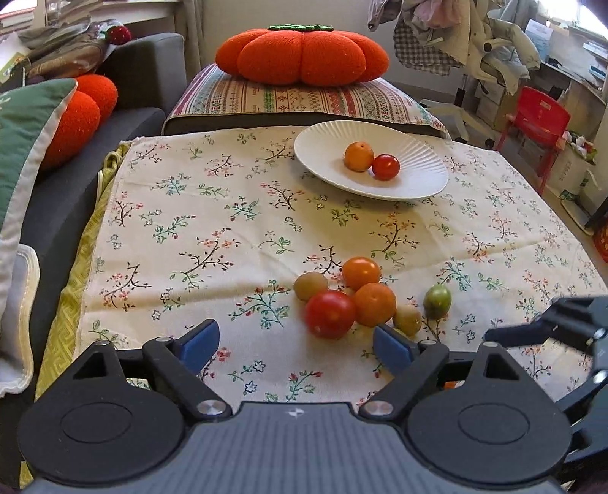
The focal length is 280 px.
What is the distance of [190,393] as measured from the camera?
6.5 centimetres

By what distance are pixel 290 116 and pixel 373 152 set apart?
0.17 meters

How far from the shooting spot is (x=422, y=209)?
0.34 m

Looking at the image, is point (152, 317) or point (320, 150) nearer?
point (152, 317)

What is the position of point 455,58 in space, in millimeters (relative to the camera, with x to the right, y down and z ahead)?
(691, -869, 844)

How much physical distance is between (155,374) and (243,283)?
177 mm

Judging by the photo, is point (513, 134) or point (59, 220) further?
point (513, 134)

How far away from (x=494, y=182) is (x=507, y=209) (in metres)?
0.09

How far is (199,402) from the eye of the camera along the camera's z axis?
6.0cm

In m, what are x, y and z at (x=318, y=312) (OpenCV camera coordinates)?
(0.017, 0.040, 0.211)

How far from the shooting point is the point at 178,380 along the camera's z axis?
7.2 centimetres

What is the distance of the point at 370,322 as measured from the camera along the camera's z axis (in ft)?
0.74

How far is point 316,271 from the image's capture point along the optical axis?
10.59 inches

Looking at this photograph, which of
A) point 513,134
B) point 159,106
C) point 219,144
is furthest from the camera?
point 513,134

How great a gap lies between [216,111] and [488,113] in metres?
2.16

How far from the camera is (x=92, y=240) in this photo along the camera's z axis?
27.1cm

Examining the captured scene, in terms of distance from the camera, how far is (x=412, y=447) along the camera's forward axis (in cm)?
4.4

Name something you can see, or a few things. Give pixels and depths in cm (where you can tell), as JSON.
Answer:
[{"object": "red chair", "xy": [540, 118]}, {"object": "floral cloth", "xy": [213, 243], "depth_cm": 28.2}, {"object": "white plate", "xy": [331, 152], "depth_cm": 38.4}, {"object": "red tomato", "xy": [386, 166], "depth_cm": 35.2}, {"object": "orange pumpkin cushion", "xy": [302, 55], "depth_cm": 40.0}, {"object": "orange fruit", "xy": [358, 156], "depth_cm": 35.9}]
